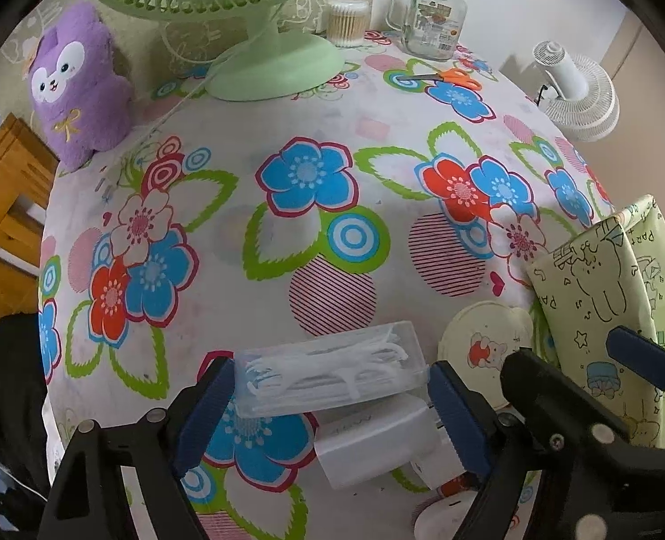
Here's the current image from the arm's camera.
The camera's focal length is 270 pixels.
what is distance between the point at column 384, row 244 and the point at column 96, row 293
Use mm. roughly 240 mm
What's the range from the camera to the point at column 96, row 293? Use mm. roughly 169 mm
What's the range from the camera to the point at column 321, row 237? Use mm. roughly 185 mm
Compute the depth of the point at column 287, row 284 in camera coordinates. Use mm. roughly 173 mm
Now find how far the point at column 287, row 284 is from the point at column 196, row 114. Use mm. roughly 229 mm
